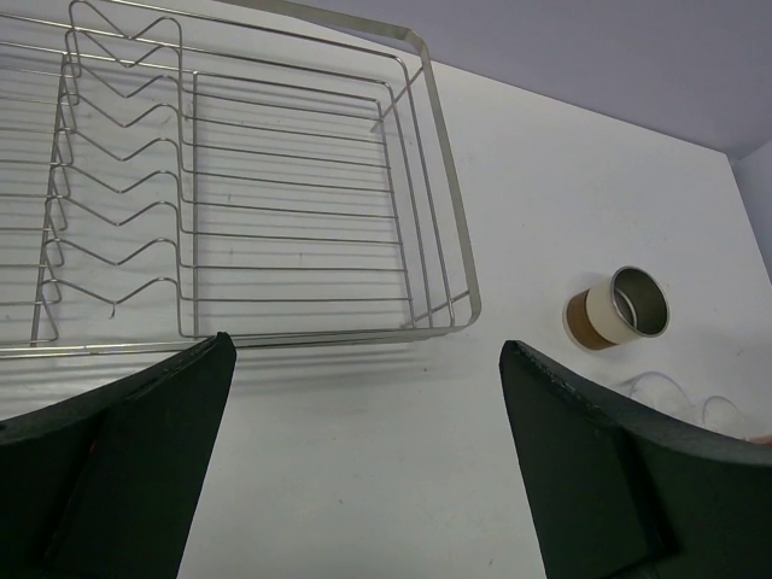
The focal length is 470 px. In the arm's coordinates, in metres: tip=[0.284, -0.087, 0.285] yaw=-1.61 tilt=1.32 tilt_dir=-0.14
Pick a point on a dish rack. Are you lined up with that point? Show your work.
Dish rack: at (243, 175)
Spot straight below the gripper: (252, 442)
Gap right in the picture ~ -0.040 m
Gap up in the picture ~ 0.250 m
Picture right, in the arm's axes = (cos(yaw), sin(yaw)) = (cos(-1.61), sin(-1.61)) = (-0.039, -0.999)
Picture up, in the arm's axes = (-sin(yaw), cos(yaw)) = (0.999, -0.039)
Move = gap right * picture right + gap up * picture up = -0.040 * (-0.039, -0.999) + 0.250 * (0.999, -0.039) = (0.251, 0.030) m
New position = tip + move = (0.284, -0.087) + (0.251, 0.030) = (0.535, -0.057) m
Distance to move = sqrt(0.251**2 + 0.030**2) = 0.253 m
Lined up (within 0.02 m)? 0.253 >= 0.02, so no
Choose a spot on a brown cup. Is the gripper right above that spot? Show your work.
Brown cup: at (609, 319)
Spot straight below the gripper: (252, 442)
Gap right in the picture ~ 0.331 m
Gap up in the picture ~ 0.129 m
Picture right, in the arm's axes = (cos(yaw), sin(yaw)) = (cos(-1.61), sin(-1.61)) = (-0.039, -0.999)
Picture up, in the arm's axes = (-sin(yaw), cos(yaw)) = (0.999, -0.039)
Move = gap right * picture right + gap up * picture up = 0.331 * (-0.039, -0.999) + 0.129 * (0.999, -0.039) = (0.116, -0.336) m
New position = tip + move = (0.284, -0.087) + (0.116, -0.336) = (0.400, -0.423) m
Distance to move = sqrt(0.116**2 + (-0.336)**2) = 0.355 m
Lined up (within 0.02 m)? 0.355 >= 0.02, so no
